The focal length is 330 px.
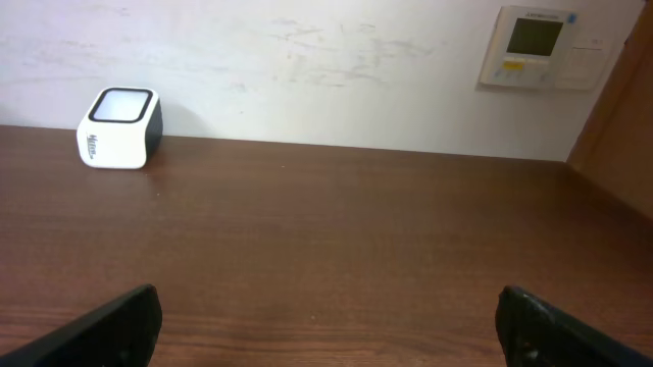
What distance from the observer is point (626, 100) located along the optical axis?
1.922ft

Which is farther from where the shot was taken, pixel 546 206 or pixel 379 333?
pixel 546 206

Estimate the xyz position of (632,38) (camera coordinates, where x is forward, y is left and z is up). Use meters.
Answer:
(0.575, -0.539, 0.252)

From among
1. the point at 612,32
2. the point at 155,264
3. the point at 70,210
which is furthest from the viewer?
the point at 612,32

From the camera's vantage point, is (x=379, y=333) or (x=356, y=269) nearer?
(x=379, y=333)

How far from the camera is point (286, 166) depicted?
0.547 metres

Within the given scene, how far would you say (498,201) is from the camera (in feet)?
1.688

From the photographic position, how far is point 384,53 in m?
0.566

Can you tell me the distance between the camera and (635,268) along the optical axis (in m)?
0.402

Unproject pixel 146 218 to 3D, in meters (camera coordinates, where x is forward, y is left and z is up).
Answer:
(0.392, 0.211, -0.043)

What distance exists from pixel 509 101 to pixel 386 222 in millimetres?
390

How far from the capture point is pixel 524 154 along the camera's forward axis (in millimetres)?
680

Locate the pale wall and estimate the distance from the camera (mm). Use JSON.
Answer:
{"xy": [305, 61], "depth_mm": 565}

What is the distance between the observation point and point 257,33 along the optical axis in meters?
0.539

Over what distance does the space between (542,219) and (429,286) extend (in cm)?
26.2

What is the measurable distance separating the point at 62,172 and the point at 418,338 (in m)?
0.507

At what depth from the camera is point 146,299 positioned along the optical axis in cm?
8.9

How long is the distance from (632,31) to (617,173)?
249 millimetres
